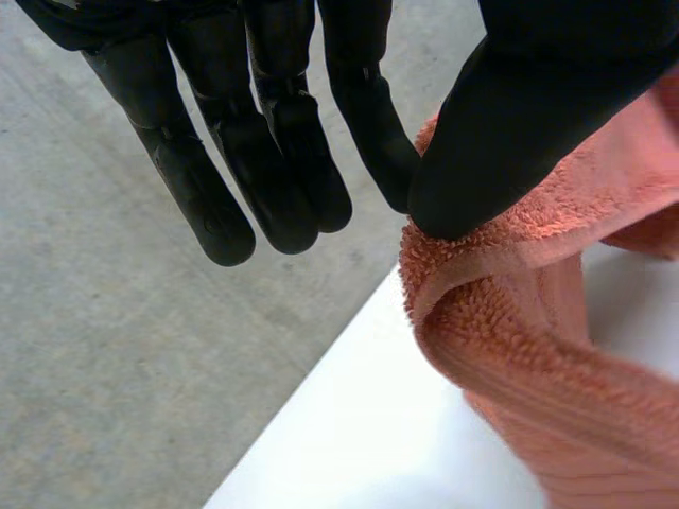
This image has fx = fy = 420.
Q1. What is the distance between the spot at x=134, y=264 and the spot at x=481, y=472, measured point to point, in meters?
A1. 0.51 meters.

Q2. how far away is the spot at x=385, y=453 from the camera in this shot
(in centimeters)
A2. 43 centimeters.

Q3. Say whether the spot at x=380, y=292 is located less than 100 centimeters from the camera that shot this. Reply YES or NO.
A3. YES.

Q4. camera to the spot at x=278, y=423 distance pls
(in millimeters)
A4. 635 millimeters.

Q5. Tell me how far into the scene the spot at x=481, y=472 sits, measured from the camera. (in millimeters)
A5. 335 millimeters.

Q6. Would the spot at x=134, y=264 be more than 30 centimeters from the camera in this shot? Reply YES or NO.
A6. YES.

